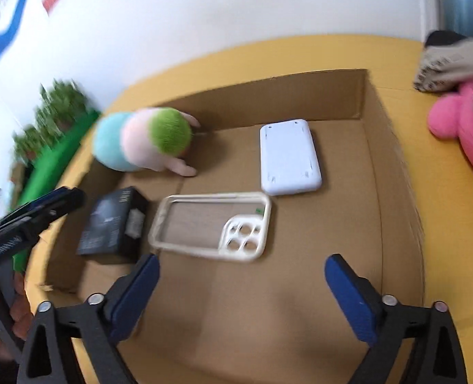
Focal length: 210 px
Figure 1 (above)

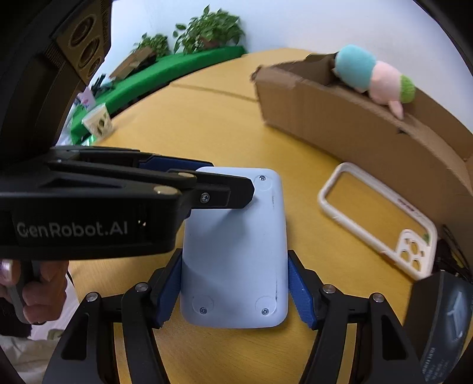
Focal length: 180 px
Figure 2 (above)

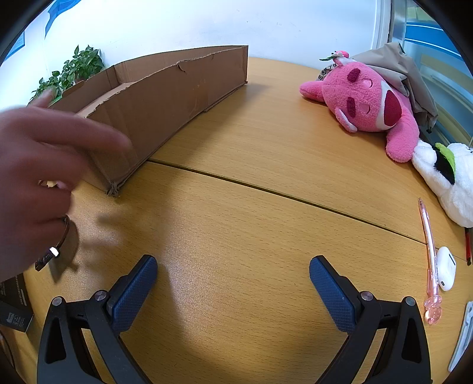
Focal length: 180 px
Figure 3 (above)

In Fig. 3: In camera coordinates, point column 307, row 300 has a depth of 10 cm.
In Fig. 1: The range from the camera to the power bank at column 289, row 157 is 22 cm.
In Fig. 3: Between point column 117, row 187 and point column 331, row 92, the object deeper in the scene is point column 331, row 92.
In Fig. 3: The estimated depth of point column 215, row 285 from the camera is 11 cm.
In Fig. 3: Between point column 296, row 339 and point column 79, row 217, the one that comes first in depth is point column 296, row 339.
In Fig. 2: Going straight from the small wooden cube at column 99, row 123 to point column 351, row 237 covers 49 cm.
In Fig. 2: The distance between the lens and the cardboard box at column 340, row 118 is 14 cm.
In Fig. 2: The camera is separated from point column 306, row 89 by 14 cm.
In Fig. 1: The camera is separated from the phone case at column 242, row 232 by 21 cm.
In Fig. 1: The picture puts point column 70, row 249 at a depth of 27 cm.
